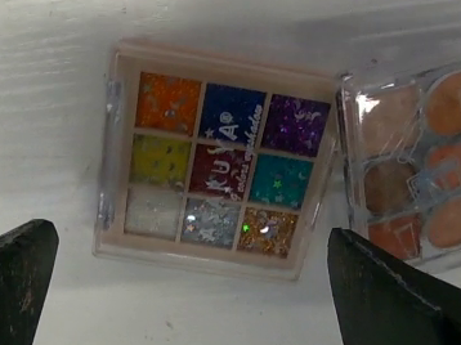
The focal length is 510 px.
### Knock the multicolour palette @ x=211, y=161 into the orange-toned palette @ x=460, y=161: which way does the orange-toned palette @ x=460, y=161 go on camera, left or right?
Right.

### For someone opposite the camera, to bring the orange-toned palette @ x=460, y=161 closer to the multicolour palette @ x=211, y=161, should I say move it to your left or right?
Right.

